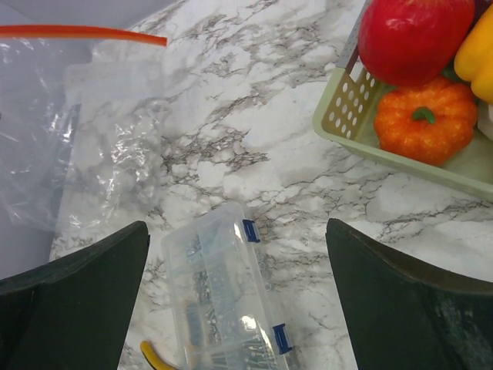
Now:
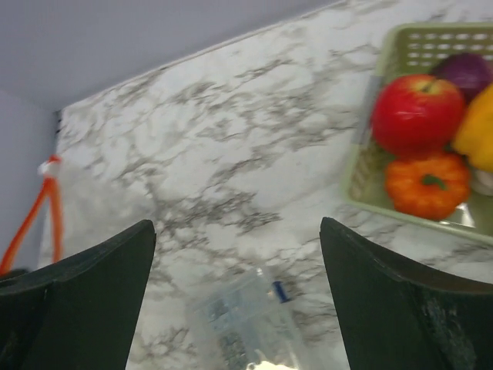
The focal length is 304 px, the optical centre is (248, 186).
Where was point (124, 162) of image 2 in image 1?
[137, 98]
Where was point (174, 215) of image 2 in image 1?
[172, 151]
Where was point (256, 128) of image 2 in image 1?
[259, 63]
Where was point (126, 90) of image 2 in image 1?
[147, 26]
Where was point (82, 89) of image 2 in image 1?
[109, 26]
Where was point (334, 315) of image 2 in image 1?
[304, 263]
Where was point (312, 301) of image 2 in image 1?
[284, 247]
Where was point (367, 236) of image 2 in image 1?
[353, 183]
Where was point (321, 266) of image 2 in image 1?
[300, 211]
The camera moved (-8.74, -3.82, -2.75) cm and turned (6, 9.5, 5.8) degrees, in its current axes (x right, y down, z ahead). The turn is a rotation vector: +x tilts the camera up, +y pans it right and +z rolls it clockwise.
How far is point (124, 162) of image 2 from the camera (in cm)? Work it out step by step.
Match in image 1: (137, 98)
Lens distortion: small
Corrected for the turn = (137, 98) rotated by (-6, -9.5, -5.8) degrees = (72, 141)
Disparity in x = 72 - 124 = -52 px
Pixels from centre = 72 - 248 = -176 px
Depth = (focal length * move right - pixels from centre * move ahead) / disparity = (304 * (-8.74) - (-176) * (-2.75)) / (-52) = (-2656.96 - 484) / (-52) = -3140.96 / (-52) = 60.4 cm
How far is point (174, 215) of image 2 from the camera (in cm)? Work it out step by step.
Match in image 1: (172, 151)
Lens distortion: small
Corrected for the turn = (172, 151) rotated by (-6, -9.5, -5.8) degrees = (114, 193)
Disparity in x = 114 - 174 = -60 px
Pixels from centre = 114 - 248 = -134 px
Depth = (focal length * move right - pixels from centre * move ahead) / disparity = (304 * (-8.74) - (-134) * (-2.75)) / (-60) = (-2656.96 - 368.5) / (-60) = -3025.46 / (-60) = 50.4 cm
